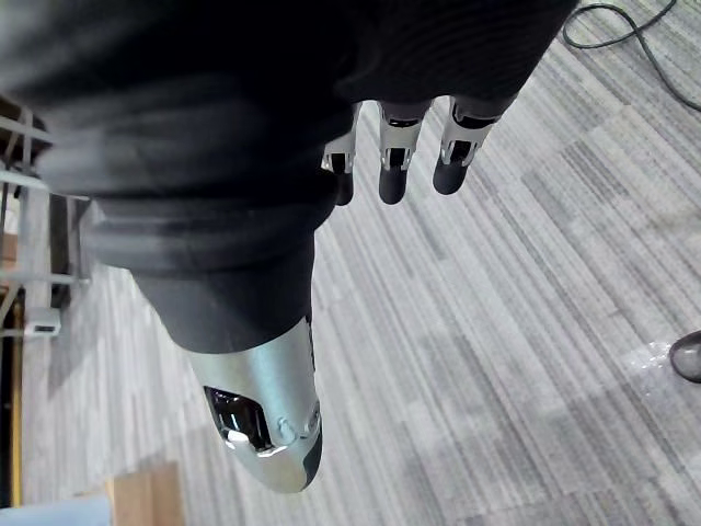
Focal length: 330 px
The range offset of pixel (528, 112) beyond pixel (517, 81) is 51.0 centimetres.
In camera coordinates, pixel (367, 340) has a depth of 71.9 centimetres.
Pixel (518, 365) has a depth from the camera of 53.2 centimetres.
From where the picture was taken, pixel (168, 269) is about 4.9 centimetres away.
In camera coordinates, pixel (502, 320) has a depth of 55.7 centimetres.
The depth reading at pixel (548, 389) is 50.3 centimetres.
